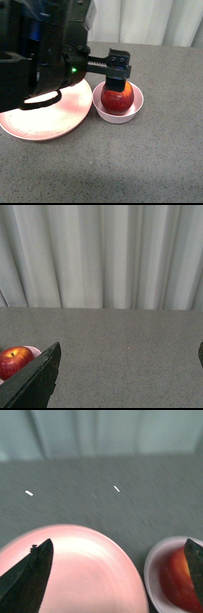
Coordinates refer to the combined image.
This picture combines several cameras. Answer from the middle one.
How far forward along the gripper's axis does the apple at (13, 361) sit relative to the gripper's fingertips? About 17 cm along the axis.
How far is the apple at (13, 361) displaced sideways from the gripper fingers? Looks like 22 cm to the left.
